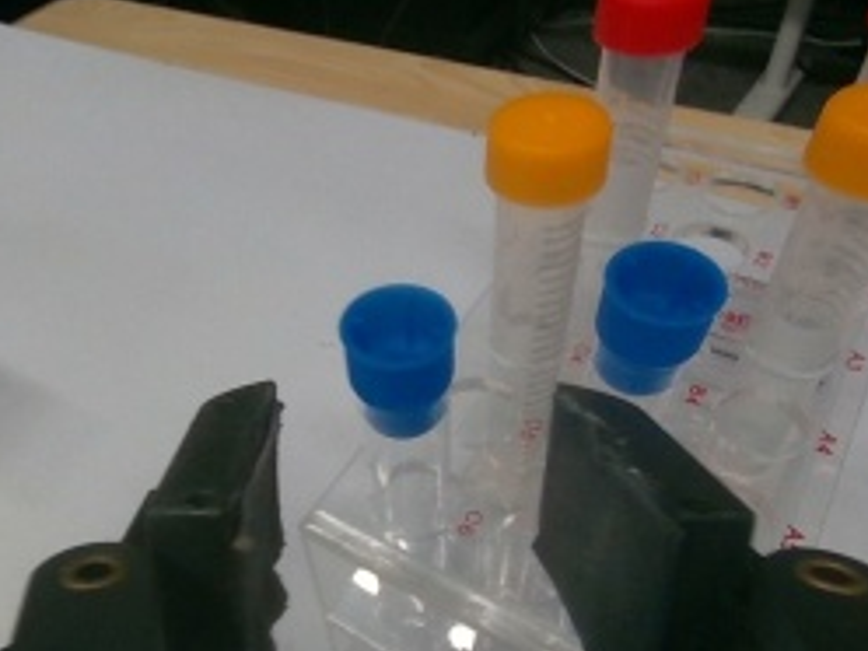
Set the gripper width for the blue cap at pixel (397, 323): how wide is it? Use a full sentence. Width-wise, the blue cap at pixel (397, 323) comes in at 1.4 cm.
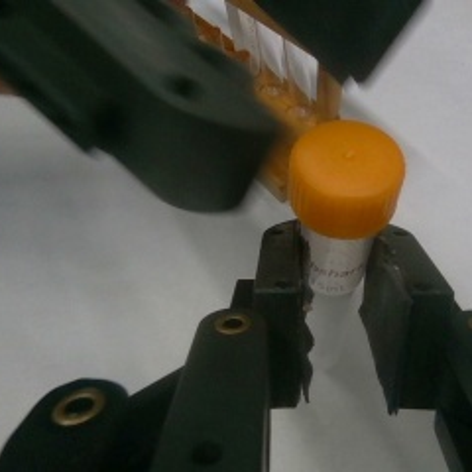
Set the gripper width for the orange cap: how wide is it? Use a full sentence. Width-wise, the orange cap comes in at 1.6 cm.
